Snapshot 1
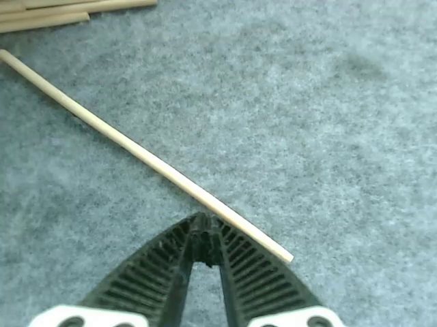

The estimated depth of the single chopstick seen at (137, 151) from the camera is 15.6 centimeters.
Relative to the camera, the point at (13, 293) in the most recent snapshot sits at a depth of 14.3 centimeters.
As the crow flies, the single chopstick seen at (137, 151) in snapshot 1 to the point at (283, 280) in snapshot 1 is 10.0 centimeters.
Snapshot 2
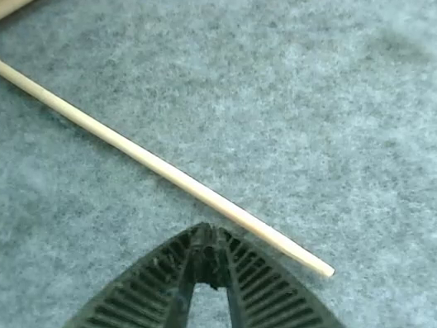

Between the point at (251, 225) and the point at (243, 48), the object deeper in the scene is the point at (243, 48).
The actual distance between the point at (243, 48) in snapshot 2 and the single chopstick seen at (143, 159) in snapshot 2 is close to 6.7 centimeters.
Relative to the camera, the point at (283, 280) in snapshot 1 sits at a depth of 8.8 centimeters.
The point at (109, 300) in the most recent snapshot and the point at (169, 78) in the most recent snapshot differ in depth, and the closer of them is the point at (109, 300) in the most recent snapshot.
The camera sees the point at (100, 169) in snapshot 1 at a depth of 15.8 centimeters.
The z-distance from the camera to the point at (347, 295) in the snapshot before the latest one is 13.8 centimeters.
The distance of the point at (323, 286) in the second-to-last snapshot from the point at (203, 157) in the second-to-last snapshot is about 8.3 centimeters.
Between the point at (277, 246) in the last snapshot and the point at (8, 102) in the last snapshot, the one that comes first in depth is the point at (277, 246) in the last snapshot.
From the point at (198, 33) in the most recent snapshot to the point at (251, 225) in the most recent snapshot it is 9.2 centimeters.
